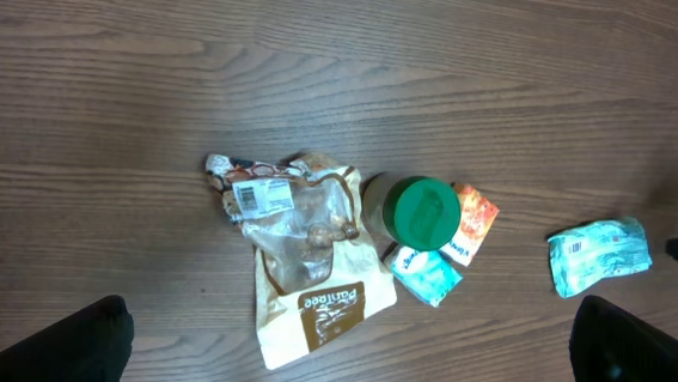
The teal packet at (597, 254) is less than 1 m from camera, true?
yes
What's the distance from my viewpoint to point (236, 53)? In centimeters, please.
36.6 cm
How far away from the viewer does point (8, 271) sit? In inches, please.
13.2 in
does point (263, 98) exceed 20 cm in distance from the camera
yes
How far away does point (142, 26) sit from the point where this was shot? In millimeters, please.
342 mm
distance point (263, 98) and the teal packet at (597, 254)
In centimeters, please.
43.7 cm
